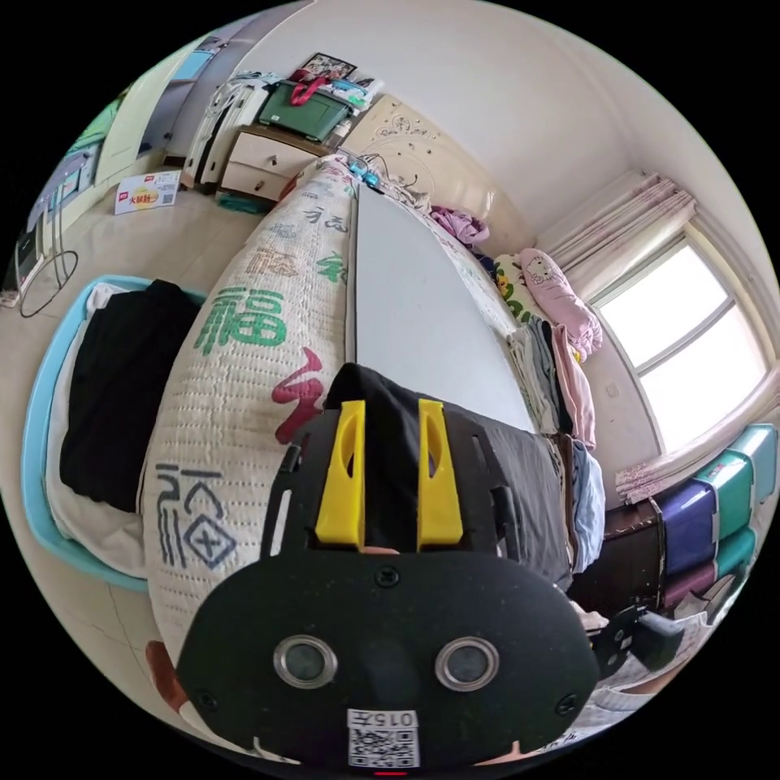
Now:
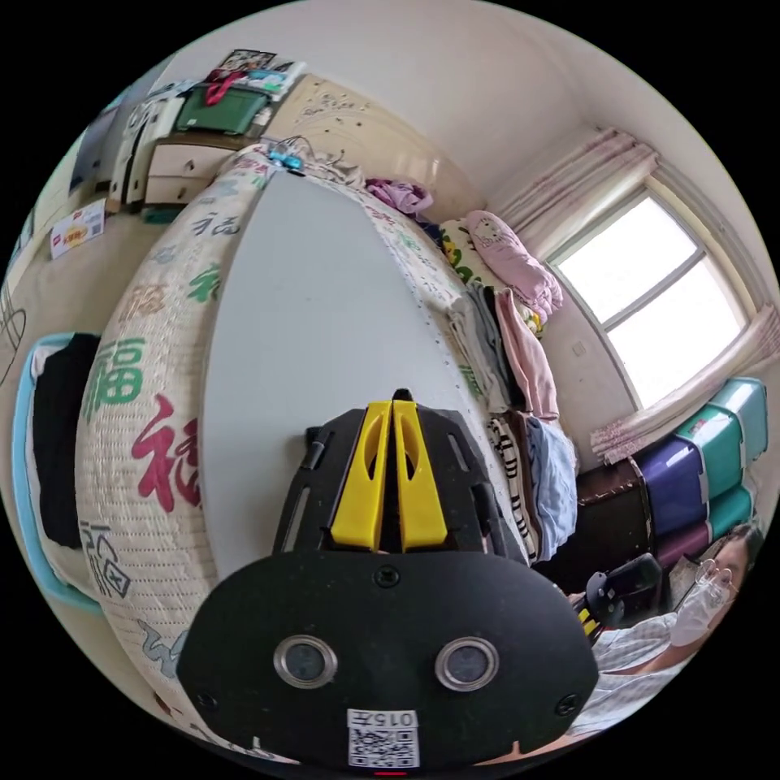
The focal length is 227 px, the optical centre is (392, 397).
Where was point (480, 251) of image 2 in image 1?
[531, 287]
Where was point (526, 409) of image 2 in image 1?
[573, 434]
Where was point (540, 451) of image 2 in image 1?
[582, 472]
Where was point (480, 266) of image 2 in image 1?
[530, 302]
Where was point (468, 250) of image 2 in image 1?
[519, 285]
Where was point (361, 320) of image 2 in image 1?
[455, 332]
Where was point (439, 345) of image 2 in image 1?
[506, 368]
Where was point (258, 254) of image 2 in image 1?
[373, 256]
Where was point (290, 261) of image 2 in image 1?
[397, 269]
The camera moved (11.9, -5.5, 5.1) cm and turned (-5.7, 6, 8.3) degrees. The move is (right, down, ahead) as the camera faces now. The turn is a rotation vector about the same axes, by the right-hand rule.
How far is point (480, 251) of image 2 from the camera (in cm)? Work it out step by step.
Match in image 1: (531, 287)
Lens distortion: too large to triangulate
Depth ≈ 122.8 cm
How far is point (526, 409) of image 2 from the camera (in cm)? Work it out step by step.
Match in image 1: (573, 434)
Lens distortion: too large to triangulate
Depth ≈ 55.2 cm
